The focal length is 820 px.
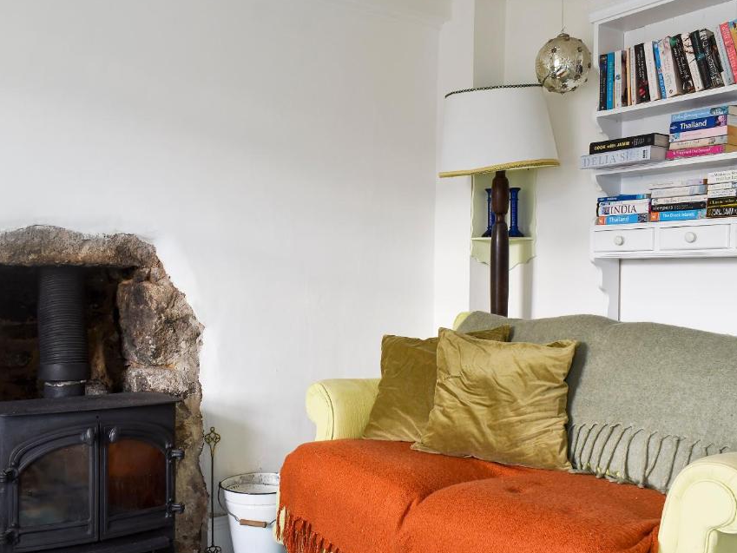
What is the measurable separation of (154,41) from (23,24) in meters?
0.47

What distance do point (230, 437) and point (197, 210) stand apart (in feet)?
2.97

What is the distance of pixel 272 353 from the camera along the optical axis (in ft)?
11.1

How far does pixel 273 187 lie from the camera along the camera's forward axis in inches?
133

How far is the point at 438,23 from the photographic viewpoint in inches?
155

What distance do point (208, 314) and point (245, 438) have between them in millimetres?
532

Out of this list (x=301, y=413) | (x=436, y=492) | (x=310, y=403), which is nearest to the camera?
(x=436, y=492)

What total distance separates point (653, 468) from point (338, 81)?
2.13 m

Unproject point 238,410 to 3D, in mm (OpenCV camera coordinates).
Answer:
(-521, 534, 3272)

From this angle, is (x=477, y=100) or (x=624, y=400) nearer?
(x=624, y=400)

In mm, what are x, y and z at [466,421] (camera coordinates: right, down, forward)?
(304, 450, 2557)

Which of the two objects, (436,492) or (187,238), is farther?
(187,238)

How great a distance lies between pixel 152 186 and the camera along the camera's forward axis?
3063 mm

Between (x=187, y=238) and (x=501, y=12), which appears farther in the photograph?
(x=501, y=12)

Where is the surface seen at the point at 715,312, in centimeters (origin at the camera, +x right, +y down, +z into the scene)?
(132, 14, 317)

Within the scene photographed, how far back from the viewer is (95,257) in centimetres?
293

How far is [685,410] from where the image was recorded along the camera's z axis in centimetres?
228

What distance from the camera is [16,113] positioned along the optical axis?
9.10 feet

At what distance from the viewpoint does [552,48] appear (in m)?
3.32

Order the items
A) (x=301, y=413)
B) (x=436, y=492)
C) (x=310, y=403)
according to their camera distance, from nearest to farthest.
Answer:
(x=436, y=492), (x=310, y=403), (x=301, y=413)

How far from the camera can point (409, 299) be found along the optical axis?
3851mm

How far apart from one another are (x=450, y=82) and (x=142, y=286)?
176 cm

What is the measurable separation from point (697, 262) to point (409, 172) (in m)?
1.33
